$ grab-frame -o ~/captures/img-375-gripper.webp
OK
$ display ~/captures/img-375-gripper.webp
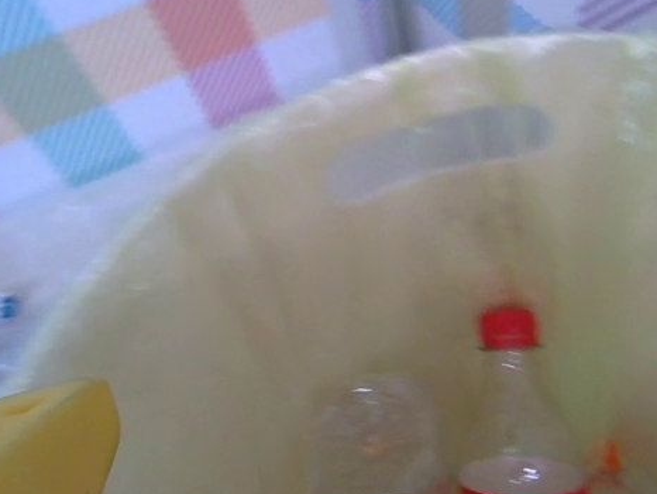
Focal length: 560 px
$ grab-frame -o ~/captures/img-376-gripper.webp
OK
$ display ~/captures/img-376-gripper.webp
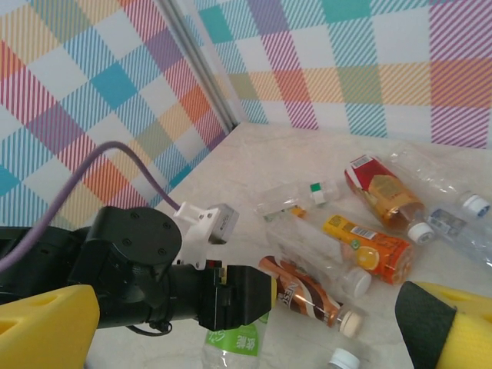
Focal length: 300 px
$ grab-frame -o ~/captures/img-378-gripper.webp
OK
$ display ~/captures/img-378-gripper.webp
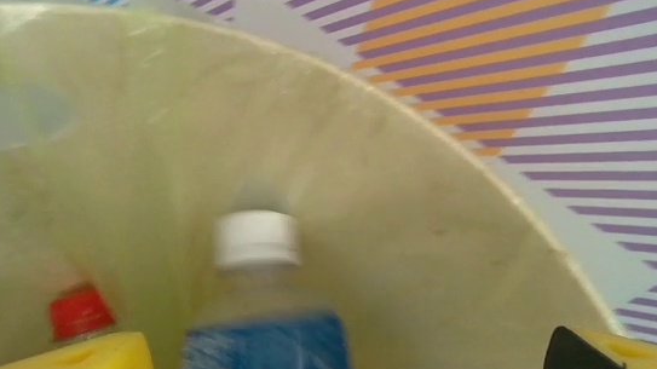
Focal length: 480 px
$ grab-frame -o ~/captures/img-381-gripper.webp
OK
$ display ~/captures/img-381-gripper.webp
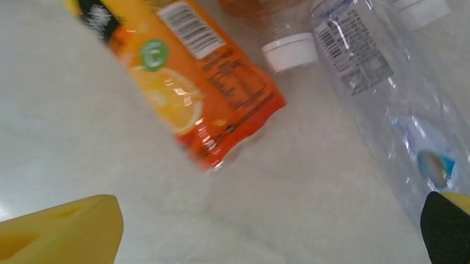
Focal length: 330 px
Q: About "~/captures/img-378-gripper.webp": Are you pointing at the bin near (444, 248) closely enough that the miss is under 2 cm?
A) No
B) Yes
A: A)
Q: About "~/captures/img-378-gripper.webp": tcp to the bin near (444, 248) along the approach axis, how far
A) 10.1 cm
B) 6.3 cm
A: B)
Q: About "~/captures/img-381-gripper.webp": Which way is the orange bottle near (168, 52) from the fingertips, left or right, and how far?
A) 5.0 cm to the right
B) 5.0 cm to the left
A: B)
